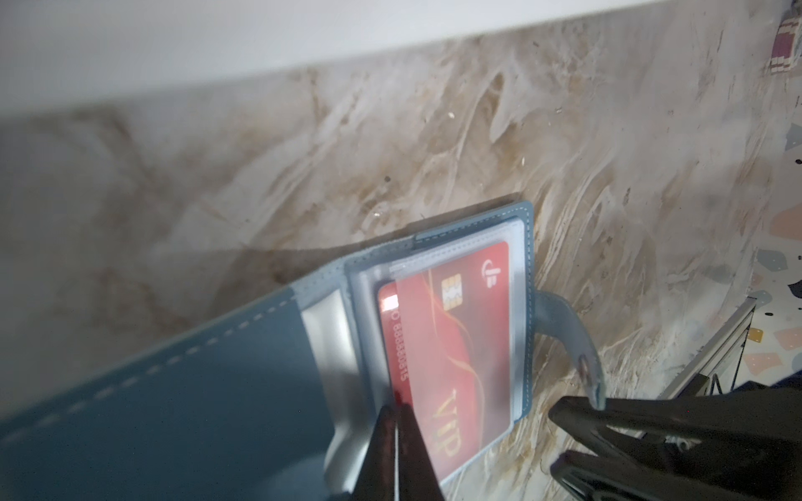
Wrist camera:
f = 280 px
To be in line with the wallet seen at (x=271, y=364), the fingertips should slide 27 millimeters left.
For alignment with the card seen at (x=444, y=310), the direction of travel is right.
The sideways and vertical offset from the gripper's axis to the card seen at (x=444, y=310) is 17 millimeters right and 31 millimeters up.
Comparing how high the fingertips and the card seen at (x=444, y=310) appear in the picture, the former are lower.
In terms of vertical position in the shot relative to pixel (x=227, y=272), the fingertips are further down.
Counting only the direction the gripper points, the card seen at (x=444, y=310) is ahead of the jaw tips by 18 millimeters.
